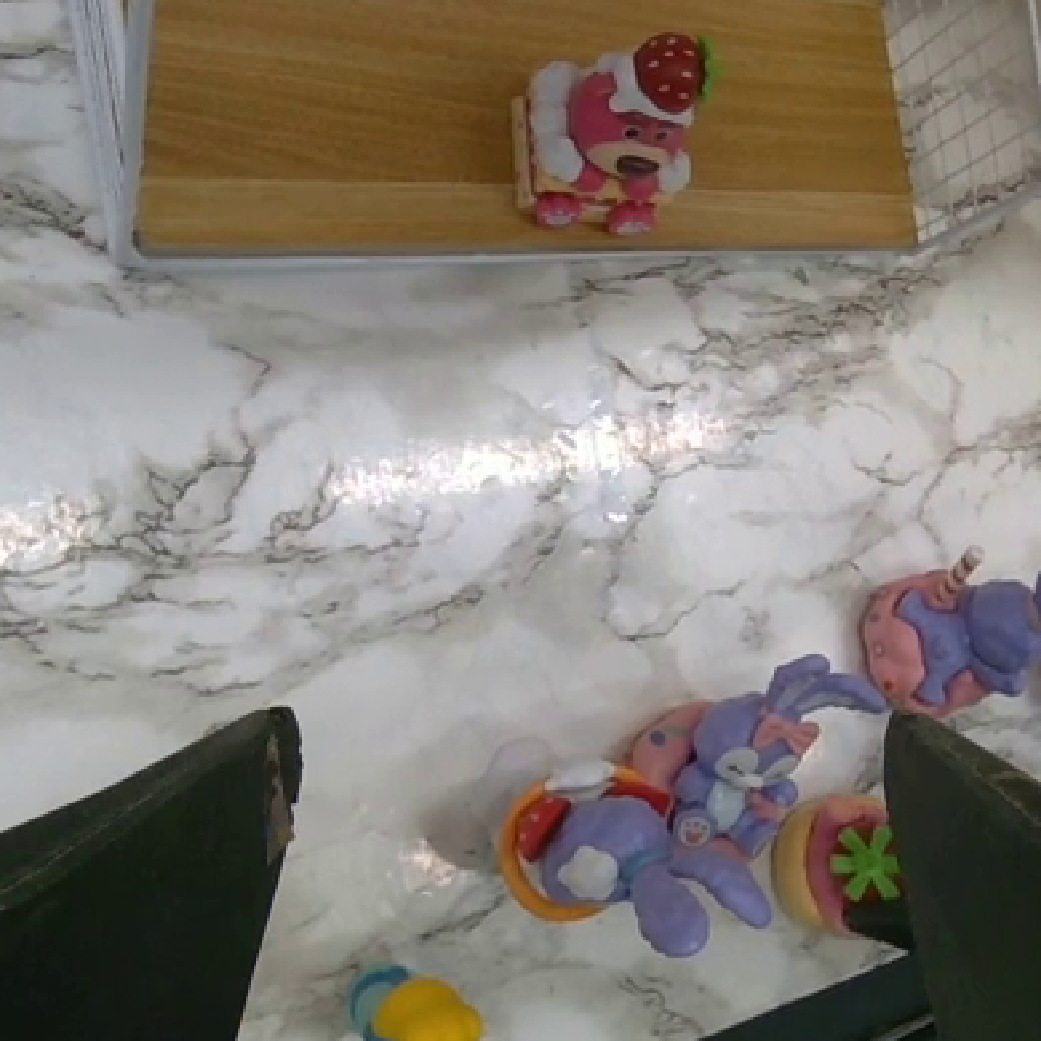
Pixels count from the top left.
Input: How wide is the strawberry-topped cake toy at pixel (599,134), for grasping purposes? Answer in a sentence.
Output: I'd estimate 0.055 metres.
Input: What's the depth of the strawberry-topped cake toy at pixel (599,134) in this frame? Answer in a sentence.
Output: It's 0.307 metres away.
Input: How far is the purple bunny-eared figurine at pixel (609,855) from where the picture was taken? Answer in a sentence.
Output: It's roughly 0.279 metres from the lens.
